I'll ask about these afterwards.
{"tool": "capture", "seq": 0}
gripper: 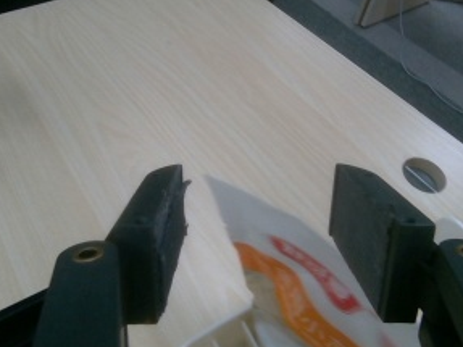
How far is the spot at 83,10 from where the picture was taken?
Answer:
52.4 centimetres.
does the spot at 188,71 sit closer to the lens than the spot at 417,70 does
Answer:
Yep.
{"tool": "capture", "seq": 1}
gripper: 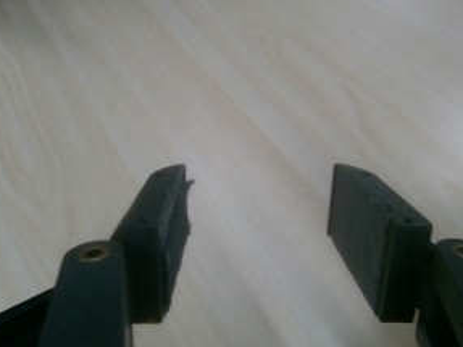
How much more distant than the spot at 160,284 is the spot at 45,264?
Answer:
9.4 centimetres.
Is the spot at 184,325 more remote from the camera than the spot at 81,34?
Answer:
Nope.
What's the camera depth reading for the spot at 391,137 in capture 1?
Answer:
21.4 centimetres.
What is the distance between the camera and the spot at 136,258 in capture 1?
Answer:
7.1 centimetres.
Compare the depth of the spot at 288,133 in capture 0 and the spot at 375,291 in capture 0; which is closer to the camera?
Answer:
The spot at 375,291 in capture 0.
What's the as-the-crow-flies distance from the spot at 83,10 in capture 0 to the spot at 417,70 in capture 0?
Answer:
143.6 centimetres.
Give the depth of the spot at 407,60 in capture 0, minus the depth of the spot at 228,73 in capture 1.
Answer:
129.9 centimetres.
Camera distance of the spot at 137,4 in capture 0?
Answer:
54.4 centimetres.
